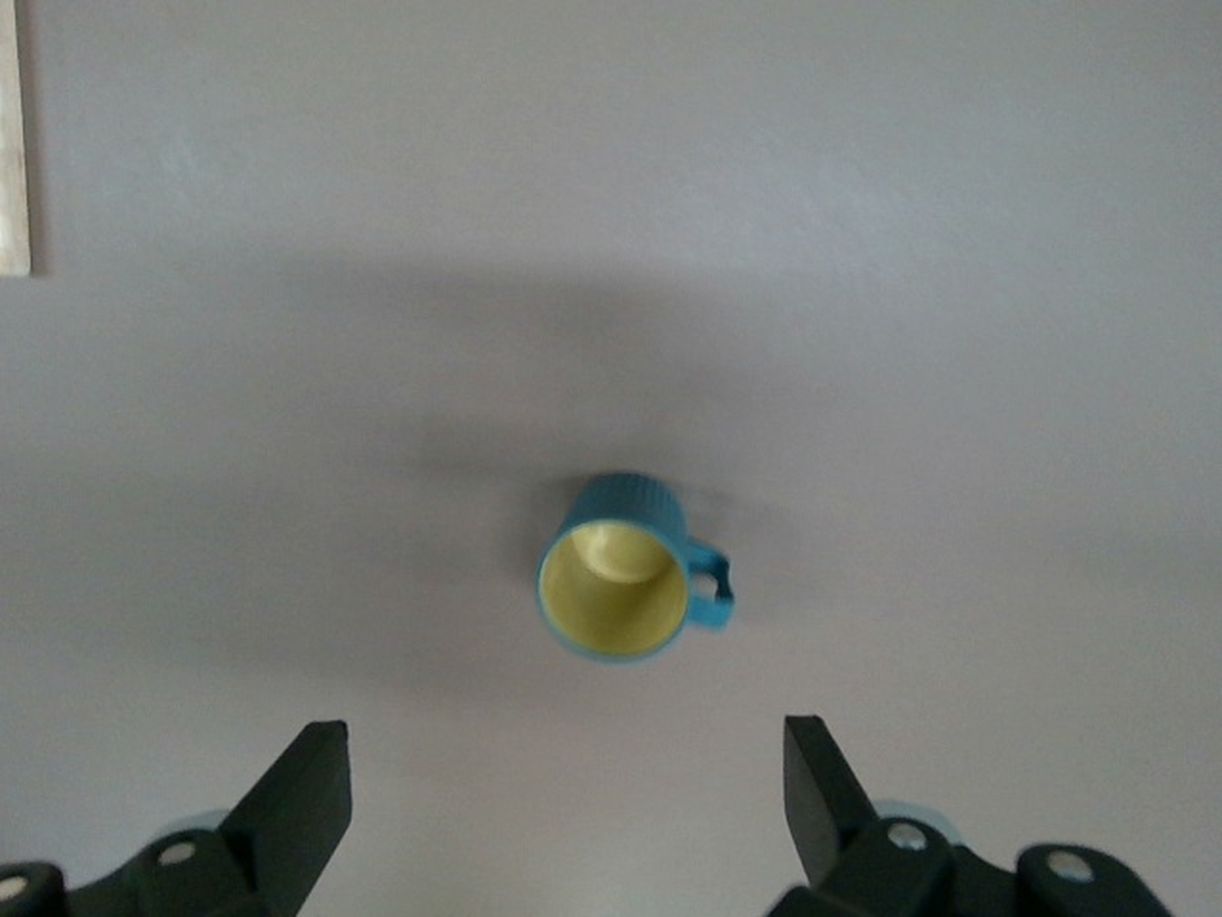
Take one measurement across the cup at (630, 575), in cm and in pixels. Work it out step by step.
Actual size ≈ 10.9 cm
Edge pixels: (594, 480), (658, 650)
Size in the image = √((658 − 594)² + (650 − 480)²) = 182 px
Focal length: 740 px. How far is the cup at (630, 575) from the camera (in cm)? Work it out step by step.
Distance from the camera = focal length × actual size / size in the image = 740 × 10.9 / 182 = 44.3 cm
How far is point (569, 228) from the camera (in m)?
0.431
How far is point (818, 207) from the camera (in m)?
0.414
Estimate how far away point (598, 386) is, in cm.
45.3
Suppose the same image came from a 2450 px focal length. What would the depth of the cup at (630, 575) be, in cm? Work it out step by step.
Distance from the camera = focal length × actual size / size in the image = 2450 × 10.9 / 182 = 146.7 cm
